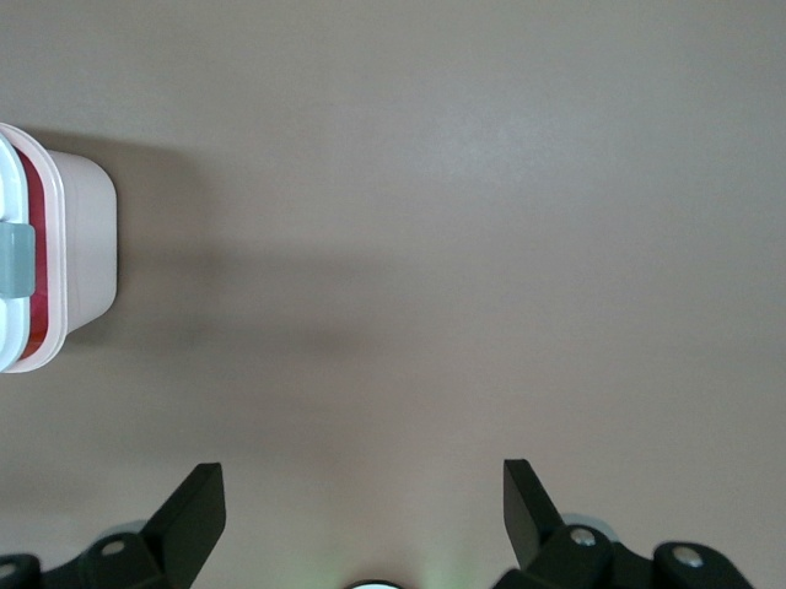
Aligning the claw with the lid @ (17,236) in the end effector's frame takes 320 mm to the left and 83 mm up.
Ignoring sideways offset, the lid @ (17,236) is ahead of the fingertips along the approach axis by 265 mm.
